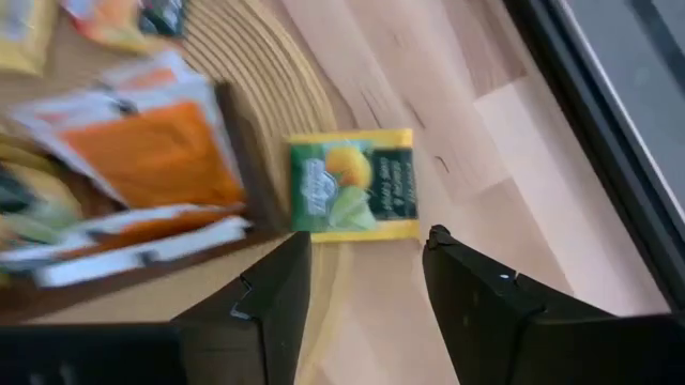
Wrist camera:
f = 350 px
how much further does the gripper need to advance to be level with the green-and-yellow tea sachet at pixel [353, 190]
0.102 m
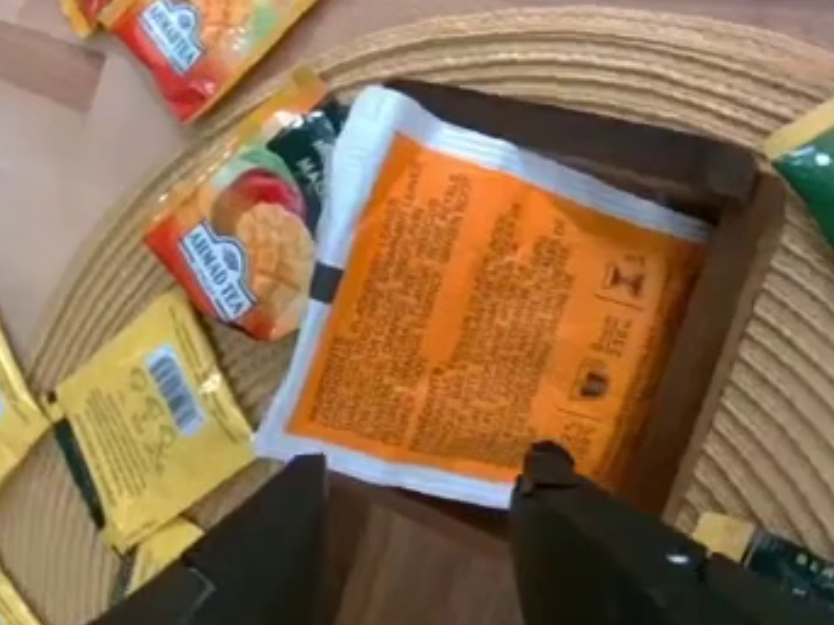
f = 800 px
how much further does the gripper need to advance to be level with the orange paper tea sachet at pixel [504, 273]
0.043 m
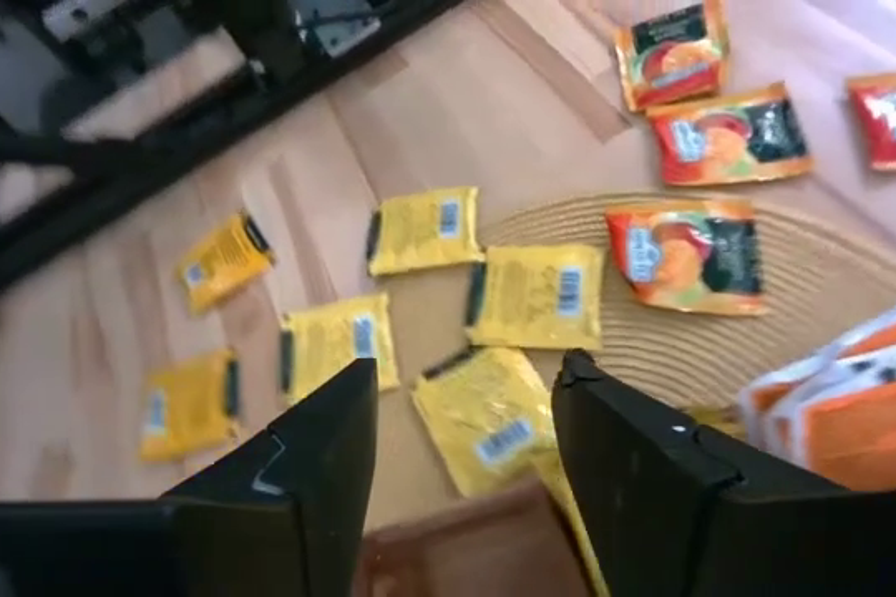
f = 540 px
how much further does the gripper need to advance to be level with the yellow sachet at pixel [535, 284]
0.194 m
